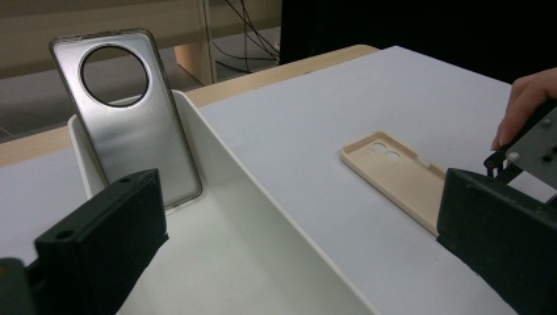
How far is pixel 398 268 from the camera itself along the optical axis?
9.54 inches

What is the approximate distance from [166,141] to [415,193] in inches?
10.40

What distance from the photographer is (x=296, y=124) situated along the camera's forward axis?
1.338 feet

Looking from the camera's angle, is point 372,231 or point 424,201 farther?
point 424,201

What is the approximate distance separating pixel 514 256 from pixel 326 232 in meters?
0.209

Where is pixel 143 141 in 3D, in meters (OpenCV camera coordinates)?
(-0.124, -0.015, 0.263)

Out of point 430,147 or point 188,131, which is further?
point 430,147

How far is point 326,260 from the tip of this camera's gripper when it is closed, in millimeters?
57

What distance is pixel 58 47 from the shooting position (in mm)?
221

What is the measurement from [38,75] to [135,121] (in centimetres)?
238.1

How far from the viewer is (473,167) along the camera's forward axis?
13.65 inches

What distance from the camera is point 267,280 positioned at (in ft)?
0.750

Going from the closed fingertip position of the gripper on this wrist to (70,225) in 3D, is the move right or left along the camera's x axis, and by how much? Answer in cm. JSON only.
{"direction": "left", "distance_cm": 5.5}

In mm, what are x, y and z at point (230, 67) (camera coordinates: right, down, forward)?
(-349, -659, 2084)

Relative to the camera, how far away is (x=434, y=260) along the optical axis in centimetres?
24.9

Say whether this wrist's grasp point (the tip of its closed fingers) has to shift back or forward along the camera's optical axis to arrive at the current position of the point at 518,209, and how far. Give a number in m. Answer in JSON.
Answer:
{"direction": "back", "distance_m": 0.050}

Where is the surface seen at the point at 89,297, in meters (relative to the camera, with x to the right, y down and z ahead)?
(-0.040, 0.030, 0.061)

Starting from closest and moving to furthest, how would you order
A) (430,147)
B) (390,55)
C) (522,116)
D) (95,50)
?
(522,116), (95,50), (430,147), (390,55)

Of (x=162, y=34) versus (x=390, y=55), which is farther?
(x=162, y=34)

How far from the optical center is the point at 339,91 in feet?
1.606

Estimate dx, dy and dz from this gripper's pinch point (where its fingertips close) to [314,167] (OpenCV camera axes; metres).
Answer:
(0.033, 0.004, 0.225)

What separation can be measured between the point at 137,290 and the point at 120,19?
4.972ft

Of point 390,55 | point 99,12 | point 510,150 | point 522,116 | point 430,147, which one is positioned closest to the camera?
point 510,150

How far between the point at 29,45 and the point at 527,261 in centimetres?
169.4

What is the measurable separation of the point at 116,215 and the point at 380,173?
0.998 feet

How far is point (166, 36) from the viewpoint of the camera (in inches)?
59.93

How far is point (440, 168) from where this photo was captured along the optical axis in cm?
33.2
